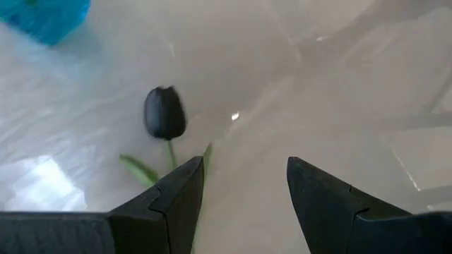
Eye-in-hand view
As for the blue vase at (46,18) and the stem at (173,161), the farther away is the stem.
